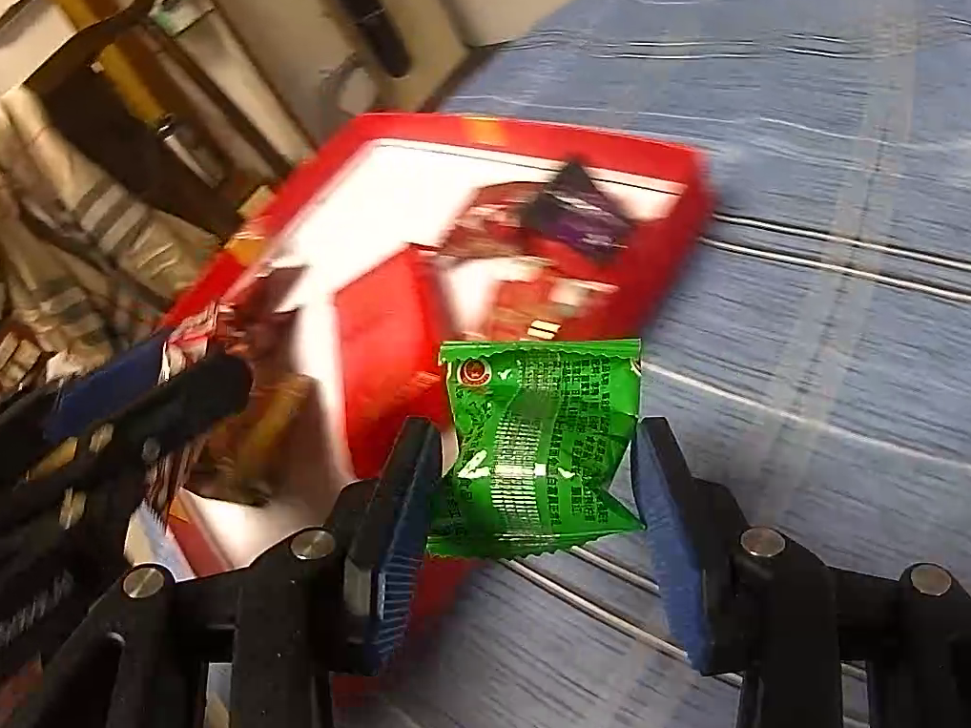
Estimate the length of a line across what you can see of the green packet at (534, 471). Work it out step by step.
True span ≈ 4.1 cm
Opposite edges: (533, 341), (535, 553)
Apparent span = sqrt((535 - 533)^2 + (553 - 341)^2) = 212 px
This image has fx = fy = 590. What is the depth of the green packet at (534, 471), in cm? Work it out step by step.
Depth = focal length * true span / apparent span = 590 * 4.1 / 212 = 11.4 cm
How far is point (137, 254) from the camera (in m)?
0.631
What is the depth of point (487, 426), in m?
0.108
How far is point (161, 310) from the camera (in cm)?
66.6
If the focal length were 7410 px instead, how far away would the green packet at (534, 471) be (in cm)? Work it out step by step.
Depth = focal length * true span / apparent span = 7410 * 4.1 / 212 = 143.3 cm
